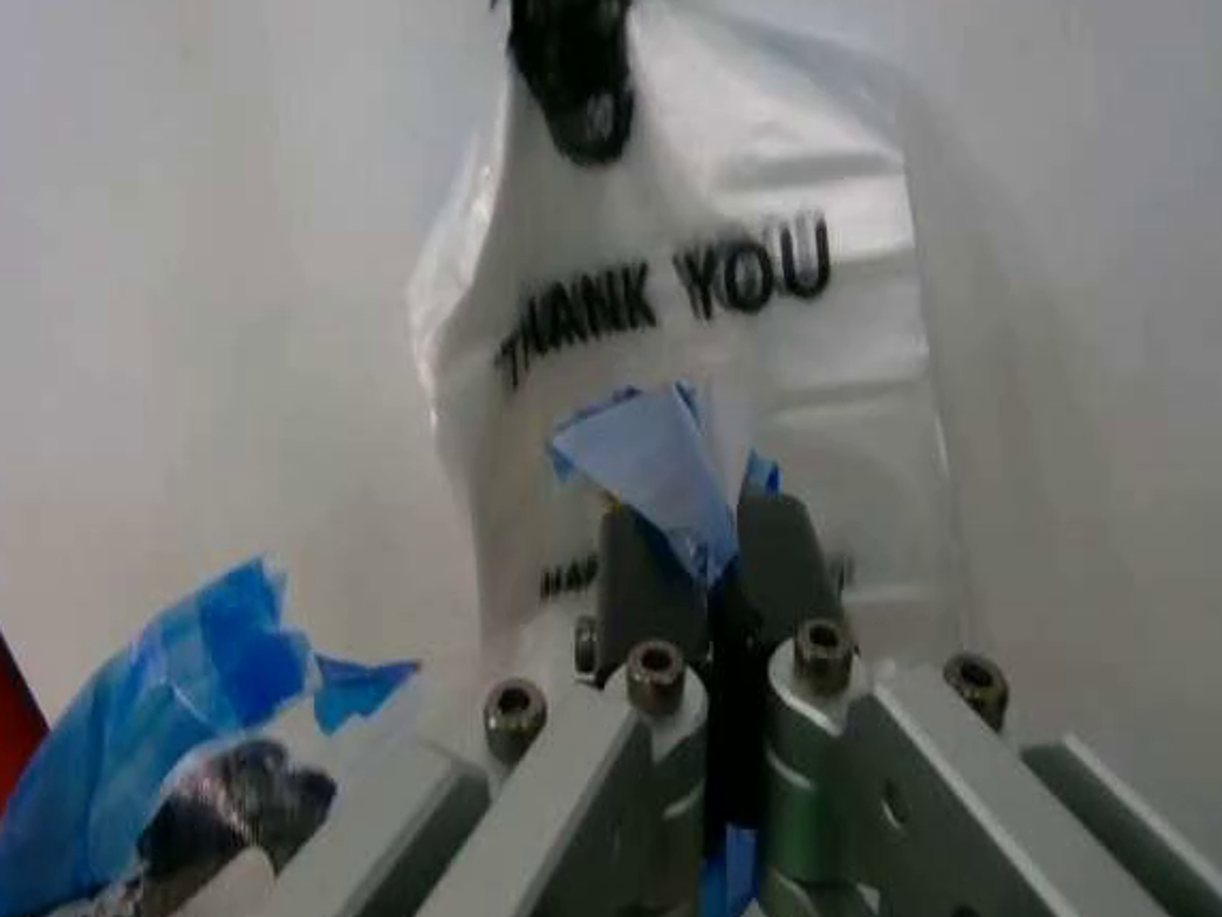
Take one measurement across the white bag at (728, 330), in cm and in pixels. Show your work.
Real size ≈ 26.8 cm
Endpoints: (419, 373), (919, 304)
Size in pixels = √((919 - 419)² + (373 - 304)²) = 505 px
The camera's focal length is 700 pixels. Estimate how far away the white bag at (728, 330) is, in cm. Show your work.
Distance = focal length · real size / size in pixels = 700 · 26.8 / 505 = 37.1 cm
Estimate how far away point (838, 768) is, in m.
0.09
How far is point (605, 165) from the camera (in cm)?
41.1
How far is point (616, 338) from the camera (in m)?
0.44
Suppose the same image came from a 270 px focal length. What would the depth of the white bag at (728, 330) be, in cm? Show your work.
Distance = focal length · real size / size in pixels = 270 · 26.8 / 505 = 14.3 cm
